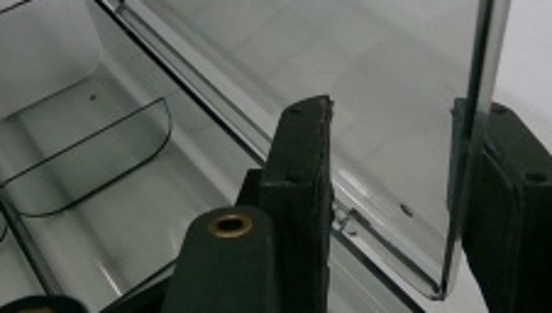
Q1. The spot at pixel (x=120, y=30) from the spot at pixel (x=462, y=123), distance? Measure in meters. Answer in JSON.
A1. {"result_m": 0.148}

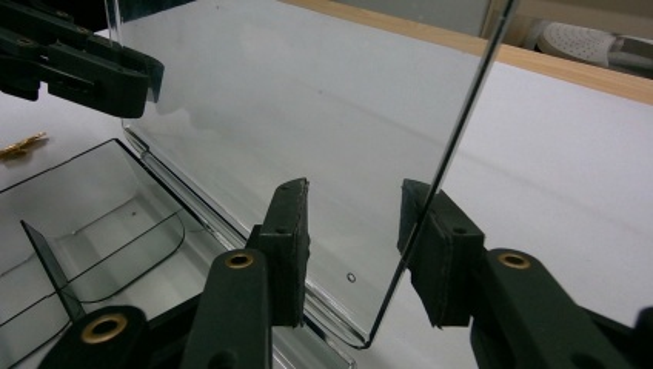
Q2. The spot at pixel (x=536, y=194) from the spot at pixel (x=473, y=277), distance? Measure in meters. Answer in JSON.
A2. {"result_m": 0.168}

